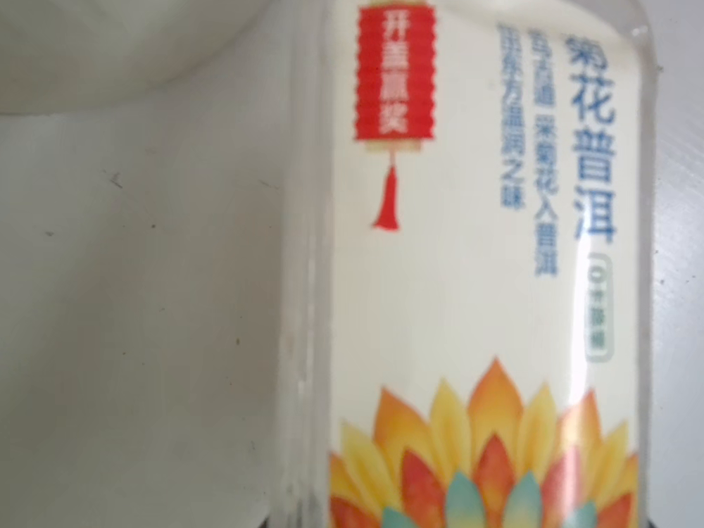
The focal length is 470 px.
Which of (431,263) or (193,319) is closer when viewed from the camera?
(431,263)

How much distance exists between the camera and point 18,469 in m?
0.200

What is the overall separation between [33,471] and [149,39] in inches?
5.81

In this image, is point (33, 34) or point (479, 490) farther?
point (33, 34)

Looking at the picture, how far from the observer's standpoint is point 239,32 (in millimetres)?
199

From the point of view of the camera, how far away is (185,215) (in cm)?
20.2

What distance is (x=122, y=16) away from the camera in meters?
0.155

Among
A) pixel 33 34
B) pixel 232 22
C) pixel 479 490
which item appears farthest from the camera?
pixel 232 22

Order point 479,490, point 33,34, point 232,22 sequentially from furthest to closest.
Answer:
1. point 232,22
2. point 33,34
3. point 479,490

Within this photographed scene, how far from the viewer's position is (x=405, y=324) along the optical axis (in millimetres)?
60

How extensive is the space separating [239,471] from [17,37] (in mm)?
147

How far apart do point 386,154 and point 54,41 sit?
0.135 m

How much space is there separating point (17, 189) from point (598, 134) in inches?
8.28

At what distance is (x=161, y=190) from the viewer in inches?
7.97

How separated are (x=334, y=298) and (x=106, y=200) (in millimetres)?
167

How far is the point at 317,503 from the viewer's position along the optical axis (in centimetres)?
6.3

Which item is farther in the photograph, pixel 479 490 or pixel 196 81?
pixel 196 81

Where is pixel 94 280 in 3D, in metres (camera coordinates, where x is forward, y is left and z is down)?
(0.202, 0.092, 0.005)

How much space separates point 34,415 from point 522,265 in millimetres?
200

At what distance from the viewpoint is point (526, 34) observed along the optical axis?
0.061 metres

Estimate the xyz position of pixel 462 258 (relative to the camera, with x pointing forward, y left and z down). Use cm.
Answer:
(5.9, -1.5, -0.1)

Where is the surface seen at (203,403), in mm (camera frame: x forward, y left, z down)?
(198, 53, 50)

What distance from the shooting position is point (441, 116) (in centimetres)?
6.1
